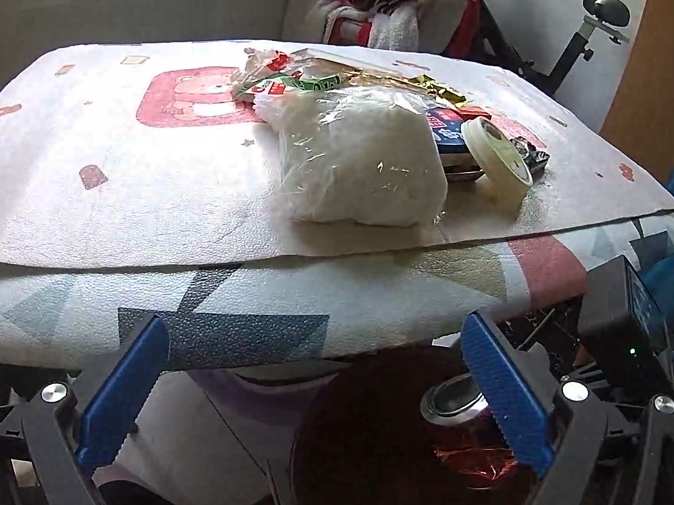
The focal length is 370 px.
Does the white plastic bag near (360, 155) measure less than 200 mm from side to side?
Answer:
Yes
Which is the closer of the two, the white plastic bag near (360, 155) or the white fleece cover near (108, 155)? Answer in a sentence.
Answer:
I'd say the white plastic bag.
